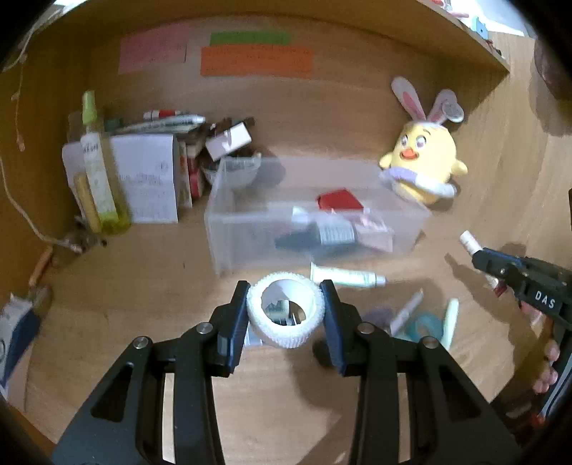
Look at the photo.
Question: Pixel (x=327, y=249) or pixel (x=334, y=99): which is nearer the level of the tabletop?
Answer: pixel (x=327, y=249)

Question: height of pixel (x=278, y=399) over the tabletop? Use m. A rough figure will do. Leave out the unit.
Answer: 0.00

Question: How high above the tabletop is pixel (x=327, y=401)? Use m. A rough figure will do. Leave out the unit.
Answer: 0.00

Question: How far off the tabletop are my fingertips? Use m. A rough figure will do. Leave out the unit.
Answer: 0.08

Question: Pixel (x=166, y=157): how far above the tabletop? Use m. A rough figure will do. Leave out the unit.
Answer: 0.10

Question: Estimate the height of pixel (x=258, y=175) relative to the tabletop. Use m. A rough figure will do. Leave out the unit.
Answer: 0.05

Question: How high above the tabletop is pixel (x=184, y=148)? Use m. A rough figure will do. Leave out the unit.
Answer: 0.10

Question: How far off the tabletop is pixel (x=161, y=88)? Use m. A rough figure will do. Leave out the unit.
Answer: 0.20

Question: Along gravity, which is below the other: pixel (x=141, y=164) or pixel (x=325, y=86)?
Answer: pixel (x=141, y=164)

